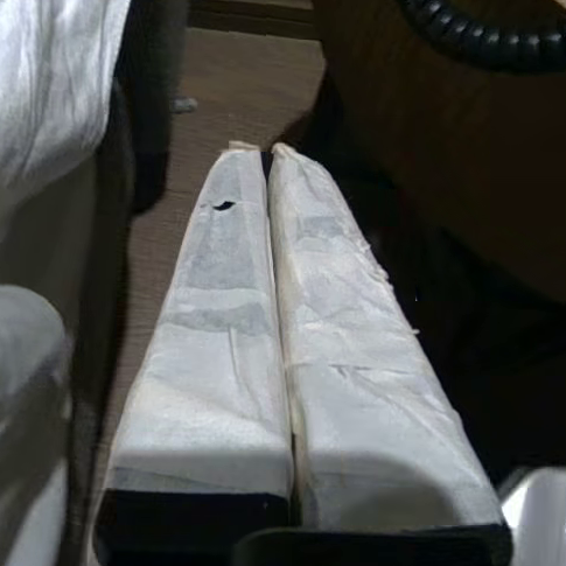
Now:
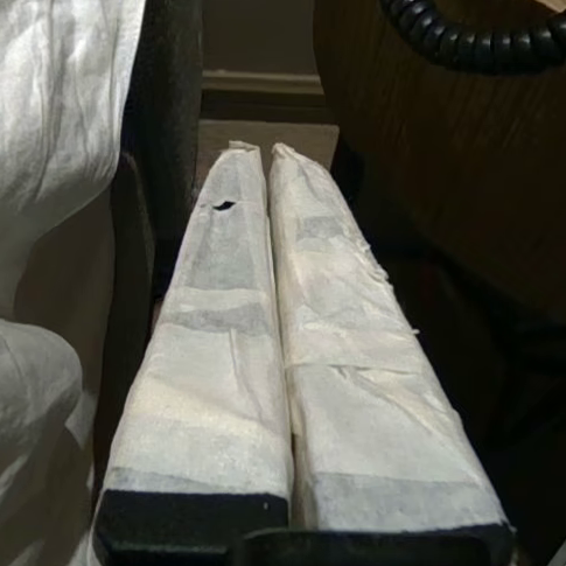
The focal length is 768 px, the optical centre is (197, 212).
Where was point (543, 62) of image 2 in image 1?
[548, 65]
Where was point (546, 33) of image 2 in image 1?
[556, 36]
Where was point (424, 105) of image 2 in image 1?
[421, 76]
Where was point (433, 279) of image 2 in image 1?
[409, 203]
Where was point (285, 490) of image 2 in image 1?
on the gripper
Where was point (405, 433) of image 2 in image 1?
on the gripper
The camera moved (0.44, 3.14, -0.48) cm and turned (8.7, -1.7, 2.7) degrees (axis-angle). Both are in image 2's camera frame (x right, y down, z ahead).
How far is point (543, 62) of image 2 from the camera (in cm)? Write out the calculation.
Match in image 1: (548, 65)
Lens distortion: small
Without the rotation = (548, 65) rotated by (-8.7, 1.7, -2.7) degrees = (564, 165)
Parallax in y = 165 - 62 = 103 px
Pixels from centre = 165 - 212 = -47 px
Depth = (focal length * move down - pixels from centre * move ahead) / parallax = (768 * 3.14 - (-47) * (-0.48)) / 103 = (2411.52 - 22.56) / 103 = 2388.96 / 103 = 23.2 cm
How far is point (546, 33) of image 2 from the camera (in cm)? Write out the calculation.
Match in image 1: (556, 36)
Lens distortion: small
Without the rotation = (556, 36) rotated by (-8.7, 1.7, -2.7) degrees = (569, 137)
Parallax in y = 137 - 33 = 104 px
Pixels from centre = 137 - 212 = -75 px
Depth = (focal length * move down - pixels from centre * move ahead) / parallax = (768 * 3.14 - (-75) * (-0.48)) / 104 = (2411.52 - 36) / 104 = 2375.52 / 104 = 22.8 cm
